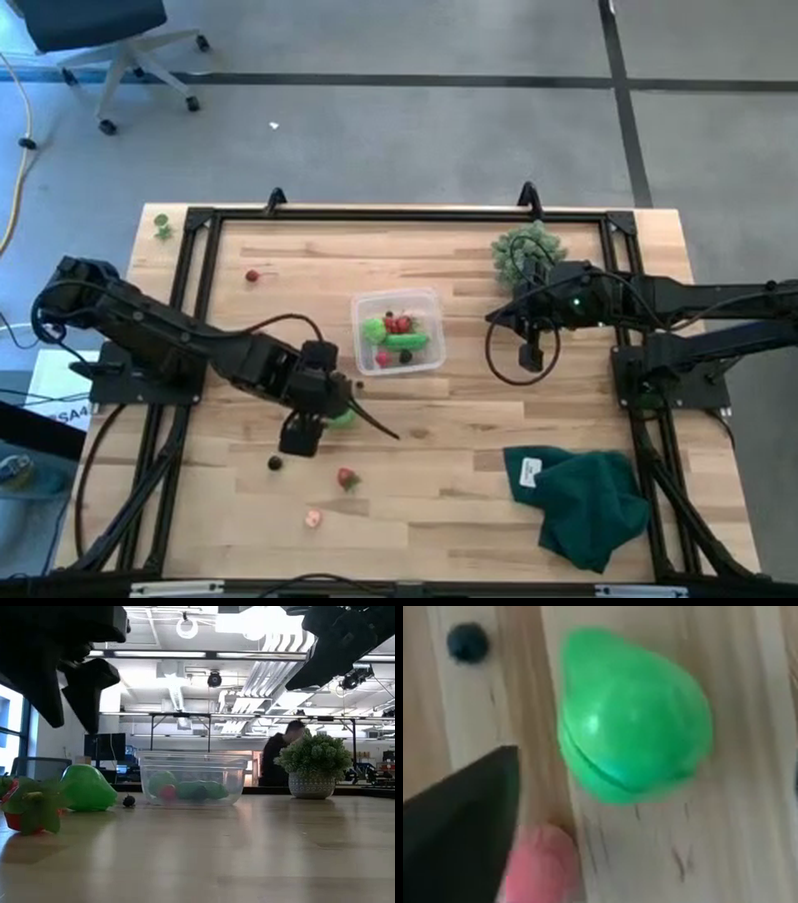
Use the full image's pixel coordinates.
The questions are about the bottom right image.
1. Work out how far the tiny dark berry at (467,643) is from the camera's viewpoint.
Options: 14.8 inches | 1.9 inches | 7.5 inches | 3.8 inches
7.5 inches
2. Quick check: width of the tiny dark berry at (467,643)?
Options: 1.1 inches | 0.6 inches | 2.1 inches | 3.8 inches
0.6 inches
